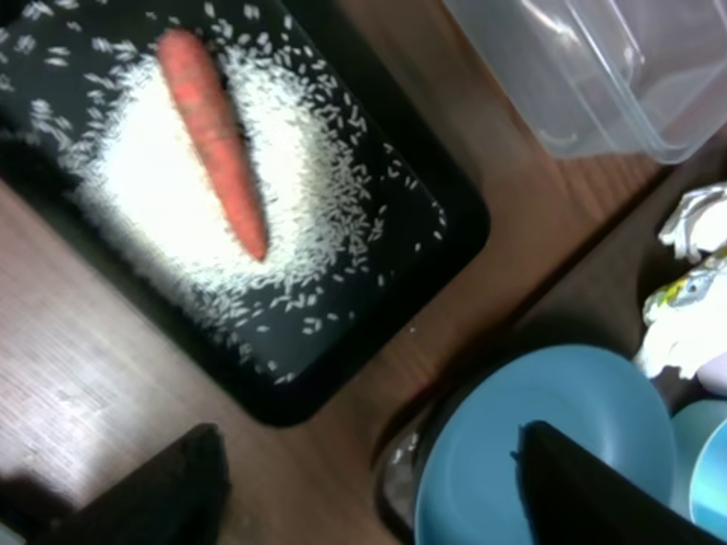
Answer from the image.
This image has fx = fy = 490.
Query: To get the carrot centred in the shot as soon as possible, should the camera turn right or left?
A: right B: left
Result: B
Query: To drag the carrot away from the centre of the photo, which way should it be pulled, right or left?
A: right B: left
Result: B
